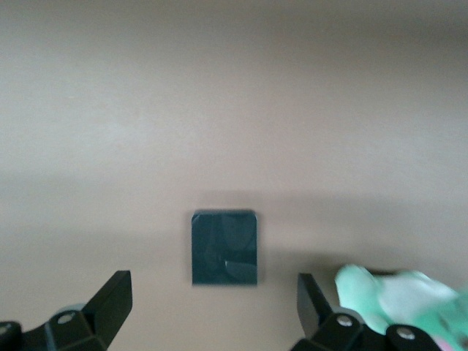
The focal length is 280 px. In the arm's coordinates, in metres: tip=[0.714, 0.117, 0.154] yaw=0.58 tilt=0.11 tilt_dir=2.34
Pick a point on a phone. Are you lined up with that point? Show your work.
Phone: pixel (224, 247)
Spot straight below the gripper: (228, 227)
Error right in the picture ≈ -0.004 m
Error up in the picture ≈ -0.022 m
Picture right, in the arm's axes = (cos(yaw), sin(yaw)) = (cos(0.58), sin(0.58)) = (0.836, 0.548)
Picture up, in the arm's axes = (-sin(yaw), cos(yaw)) = (-0.548, 0.836)
Move = error right × picture right + error up × picture up = -0.004 × (0.836, 0.548) + (-0.022) × (-0.548, 0.836) = (0.009, -0.021) m
Target = tip + move = (0.714, 0.117) + (0.009, -0.021) = (0.723, 0.096) m
Distance to move = √(0.009² + (-0.021)²) = 0.023 m
Lined up (within 0.02 m)? 0.023 ≥ 0.02, so no
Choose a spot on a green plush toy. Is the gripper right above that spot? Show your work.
Green plush toy: pixel (395, 297)
Spot straight below the gripper: (228, 227)
Error right in the picture ≈ 0.149 m
Error up in the picture ≈ -0.050 m
Picture right, in the arm's axes = (cos(yaw), sin(yaw)) = (cos(0.58), sin(0.58)) = (0.836, 0.548)
Picture up, in the arm's axes = (-sin(yaw), cos(yaw)) = (-0.548, 0.836)
Move = error right × picture right + error up × picture up = 0.149 × (0.836, 0.548) + (-0.050) × (-0.548, 0.836) = (0.152, 0.040) m
Target = tip + move = (0.714, 0.117) + (0.152, 0.040) = (0.866, 0.157) m
Distance to move = √(0.152² + 0.040²) = 0.157 m
Lined up (within 0.02 m)? 0.157 ≥ 0.02, so no
